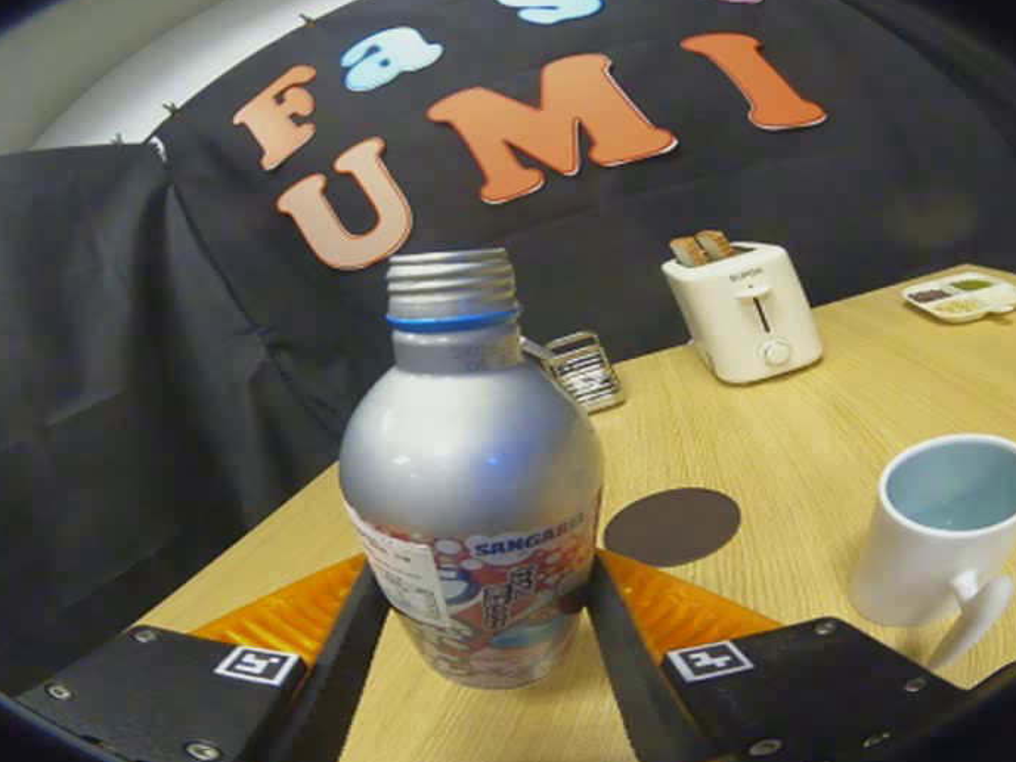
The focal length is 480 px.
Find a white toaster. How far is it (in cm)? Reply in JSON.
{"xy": [746, 312], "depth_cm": 46.2}
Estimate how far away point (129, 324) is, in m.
1.084
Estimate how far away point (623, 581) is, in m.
0.118
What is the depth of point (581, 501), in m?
0.106
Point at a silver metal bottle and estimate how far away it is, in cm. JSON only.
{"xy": [470, 474], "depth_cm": 9.6}
